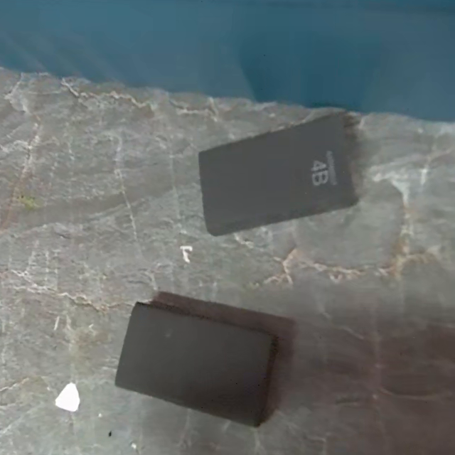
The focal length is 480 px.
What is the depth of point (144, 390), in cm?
14.0
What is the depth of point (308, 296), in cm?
14.1
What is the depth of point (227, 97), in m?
0.151
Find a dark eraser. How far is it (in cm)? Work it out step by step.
Pixel: (275, 178)
Edges: (202, 191), (350, 158)
Apparent size = sqrt((350 - 202)**2 + (191 - 158)**2) = 152 px
Actual size ~ 4.4 cm
Distance = focal length * actual size / apparent size = 480 * 4.4 / 152 = 13.9 cm
